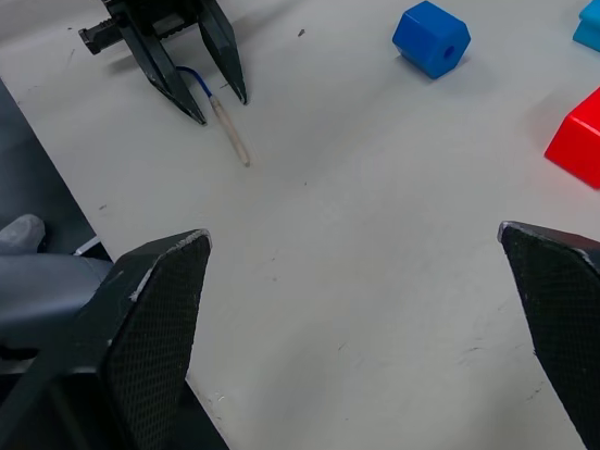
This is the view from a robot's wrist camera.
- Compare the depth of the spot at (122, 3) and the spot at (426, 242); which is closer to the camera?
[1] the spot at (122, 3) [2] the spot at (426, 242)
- 2
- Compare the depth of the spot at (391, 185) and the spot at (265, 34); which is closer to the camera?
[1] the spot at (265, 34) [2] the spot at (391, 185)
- 2
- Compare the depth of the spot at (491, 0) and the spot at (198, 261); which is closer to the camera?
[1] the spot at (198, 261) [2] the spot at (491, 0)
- 1
